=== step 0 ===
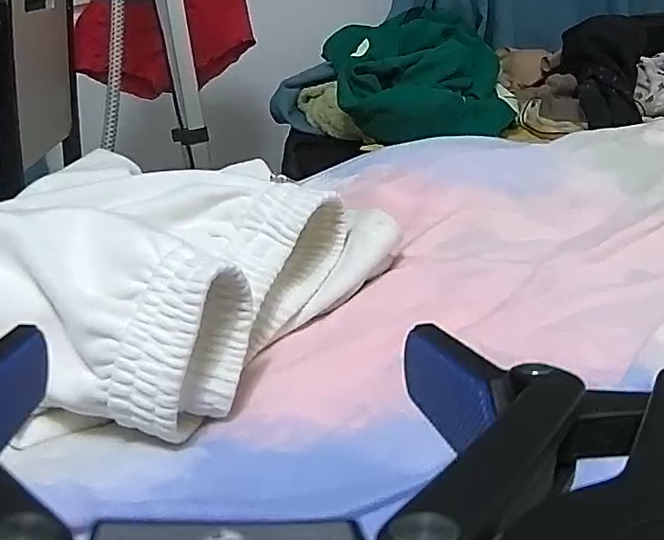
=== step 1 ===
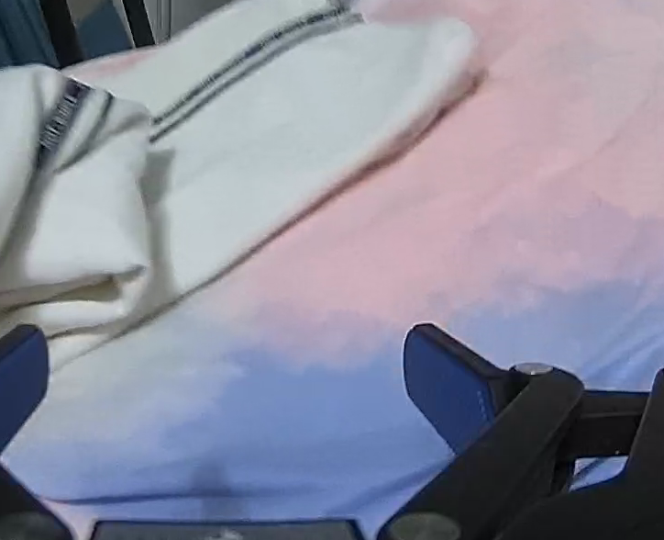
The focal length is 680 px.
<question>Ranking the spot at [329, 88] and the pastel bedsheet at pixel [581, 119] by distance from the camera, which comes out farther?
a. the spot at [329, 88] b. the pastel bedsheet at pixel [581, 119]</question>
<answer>a</answer>
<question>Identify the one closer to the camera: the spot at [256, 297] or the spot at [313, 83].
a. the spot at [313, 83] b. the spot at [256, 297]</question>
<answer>b</answer>
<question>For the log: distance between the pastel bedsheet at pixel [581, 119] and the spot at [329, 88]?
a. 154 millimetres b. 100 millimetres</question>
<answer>a</answer>
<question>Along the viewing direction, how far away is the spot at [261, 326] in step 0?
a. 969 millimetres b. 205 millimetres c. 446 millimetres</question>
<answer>c</answer>
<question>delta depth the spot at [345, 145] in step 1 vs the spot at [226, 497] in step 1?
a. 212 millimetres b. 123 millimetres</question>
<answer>b</answer>
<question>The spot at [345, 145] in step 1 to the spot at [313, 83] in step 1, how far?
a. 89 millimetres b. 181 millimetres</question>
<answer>a</answer>
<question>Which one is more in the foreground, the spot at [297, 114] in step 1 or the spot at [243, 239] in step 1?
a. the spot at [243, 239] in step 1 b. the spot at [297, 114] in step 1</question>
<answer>a</answer>
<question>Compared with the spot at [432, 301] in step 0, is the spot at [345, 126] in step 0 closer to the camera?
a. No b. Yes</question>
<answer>a</answer>
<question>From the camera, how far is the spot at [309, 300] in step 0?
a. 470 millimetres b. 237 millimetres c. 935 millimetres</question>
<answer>a</answer>
